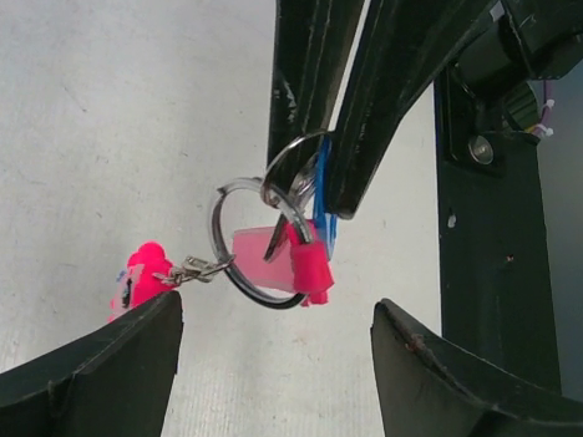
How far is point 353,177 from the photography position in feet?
0.37

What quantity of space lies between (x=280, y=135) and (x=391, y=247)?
293 mm

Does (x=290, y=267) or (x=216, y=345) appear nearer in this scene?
(x=290, y=267)

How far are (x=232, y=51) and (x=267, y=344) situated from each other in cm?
22.0

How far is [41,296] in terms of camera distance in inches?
10.63

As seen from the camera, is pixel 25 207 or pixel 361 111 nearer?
pixel 361 111

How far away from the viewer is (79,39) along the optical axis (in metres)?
0.33

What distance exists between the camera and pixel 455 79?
0.47m

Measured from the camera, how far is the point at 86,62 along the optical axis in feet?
1.07

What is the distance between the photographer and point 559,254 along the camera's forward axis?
0.48m

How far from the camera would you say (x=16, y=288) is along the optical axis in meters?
0.27

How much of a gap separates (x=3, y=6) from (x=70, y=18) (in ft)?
0.13

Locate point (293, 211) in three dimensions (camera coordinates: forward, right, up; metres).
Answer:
(0.113, 0.000, 0.002)

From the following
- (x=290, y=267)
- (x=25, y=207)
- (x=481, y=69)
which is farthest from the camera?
(x=481, y=69)

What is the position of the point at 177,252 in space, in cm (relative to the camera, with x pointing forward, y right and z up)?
(31.2, -7.3, -2.2)

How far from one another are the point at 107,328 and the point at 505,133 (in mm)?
462

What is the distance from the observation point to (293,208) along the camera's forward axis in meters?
0.11

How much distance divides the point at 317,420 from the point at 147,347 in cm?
23.4

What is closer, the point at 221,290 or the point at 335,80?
the point at 335,80

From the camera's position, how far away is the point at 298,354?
1.067ft

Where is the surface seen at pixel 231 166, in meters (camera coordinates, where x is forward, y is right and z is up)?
(0.348, -0.043, 0.036)

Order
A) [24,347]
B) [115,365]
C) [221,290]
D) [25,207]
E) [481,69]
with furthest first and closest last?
[481,69], [221,290], [25,207], [24,347], [115,365]

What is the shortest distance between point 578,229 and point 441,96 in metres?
0.20
